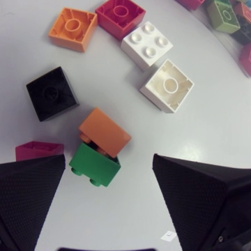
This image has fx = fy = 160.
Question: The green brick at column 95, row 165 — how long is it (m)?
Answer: 0.03 m

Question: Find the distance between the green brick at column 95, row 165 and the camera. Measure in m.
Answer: 0.10 m

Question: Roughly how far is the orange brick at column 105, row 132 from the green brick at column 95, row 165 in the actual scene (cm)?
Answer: 2 cm

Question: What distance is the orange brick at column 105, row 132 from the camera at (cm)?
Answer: 11 cm

